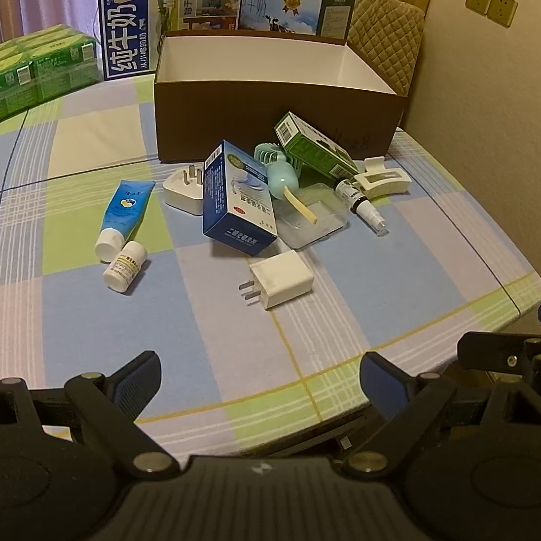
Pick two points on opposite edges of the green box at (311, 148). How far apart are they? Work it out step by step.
Actual size ≈ 11.8 cm
Edges: (276, 124), (352, 177)
Size in the image = √((352 - 276)² + (177 - 124)²) = 93 px
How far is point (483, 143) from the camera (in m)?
0.902
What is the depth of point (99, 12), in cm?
50.1
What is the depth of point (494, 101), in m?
0.814
